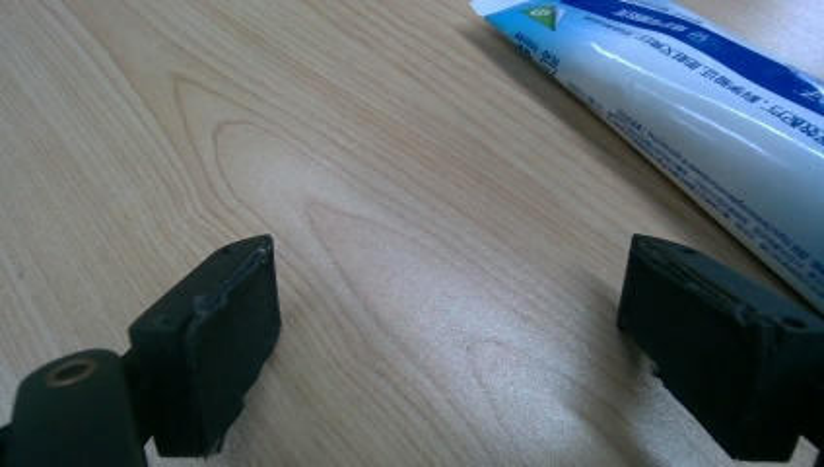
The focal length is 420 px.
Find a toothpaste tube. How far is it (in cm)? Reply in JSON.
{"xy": [716, 109], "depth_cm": 10.1}
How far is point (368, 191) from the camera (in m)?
0.120
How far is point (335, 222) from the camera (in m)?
0.115
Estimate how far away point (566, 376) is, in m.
0.095
